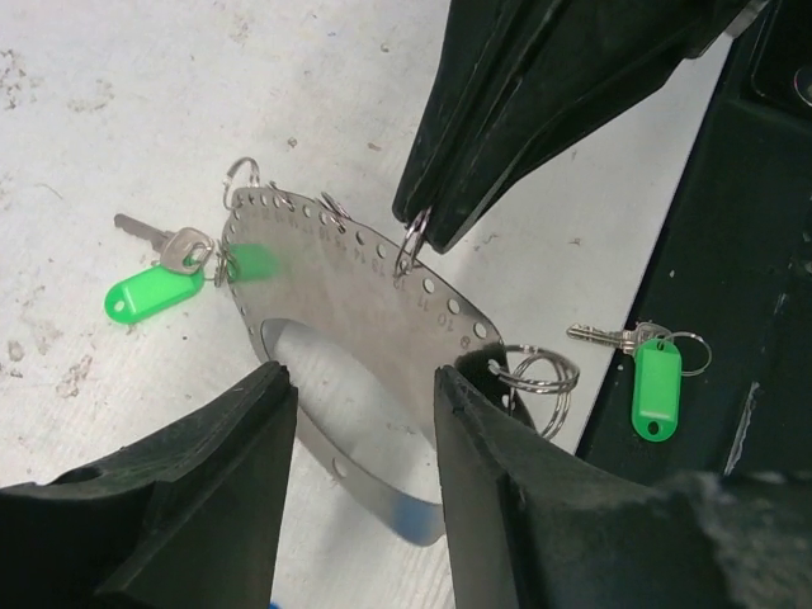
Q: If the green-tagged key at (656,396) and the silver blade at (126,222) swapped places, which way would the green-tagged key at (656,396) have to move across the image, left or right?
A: left
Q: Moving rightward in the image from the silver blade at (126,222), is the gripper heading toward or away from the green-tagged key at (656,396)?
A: toward
